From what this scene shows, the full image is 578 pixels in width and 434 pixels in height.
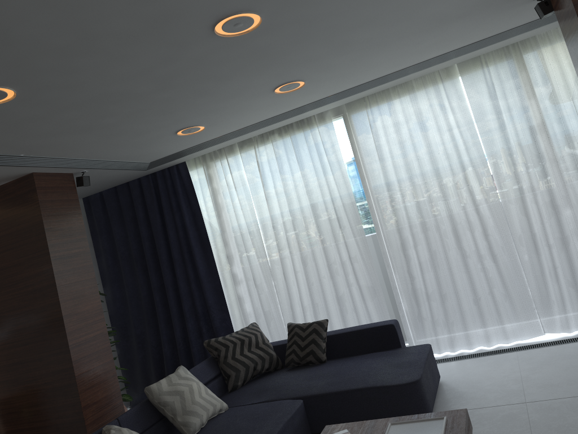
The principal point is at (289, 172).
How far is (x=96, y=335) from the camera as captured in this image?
4.45 metres

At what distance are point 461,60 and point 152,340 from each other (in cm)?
450

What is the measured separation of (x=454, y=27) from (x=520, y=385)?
2.58 metres

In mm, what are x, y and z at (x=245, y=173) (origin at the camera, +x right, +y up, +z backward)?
(-482, -14, -5499)

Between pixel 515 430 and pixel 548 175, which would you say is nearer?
pixel 515 430

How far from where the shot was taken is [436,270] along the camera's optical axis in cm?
465

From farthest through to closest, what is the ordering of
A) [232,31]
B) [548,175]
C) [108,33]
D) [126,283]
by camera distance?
[126,283], [548,175], [232,31], [108,33]

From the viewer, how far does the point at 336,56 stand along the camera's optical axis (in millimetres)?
3484

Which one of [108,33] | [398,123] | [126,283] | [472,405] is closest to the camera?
[108,33]

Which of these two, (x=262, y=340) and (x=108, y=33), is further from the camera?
(x=262, y=340)

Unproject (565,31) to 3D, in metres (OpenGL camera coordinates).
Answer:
(1.76, 0.90, -3.18)

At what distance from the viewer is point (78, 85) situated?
9.10ft

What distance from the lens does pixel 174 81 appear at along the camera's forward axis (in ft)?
10.2

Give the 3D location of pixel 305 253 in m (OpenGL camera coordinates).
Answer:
(0.17, -0.84, -5.20)

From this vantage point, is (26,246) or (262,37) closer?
(262,37)

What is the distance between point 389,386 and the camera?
339 cm

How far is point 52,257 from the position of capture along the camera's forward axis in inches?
168

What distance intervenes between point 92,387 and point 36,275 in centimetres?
107

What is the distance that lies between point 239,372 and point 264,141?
7.70 ft

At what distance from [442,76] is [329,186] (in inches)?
59.6

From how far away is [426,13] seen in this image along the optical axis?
10.3ft

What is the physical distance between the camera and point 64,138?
12.0ft

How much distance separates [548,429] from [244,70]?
2801mm
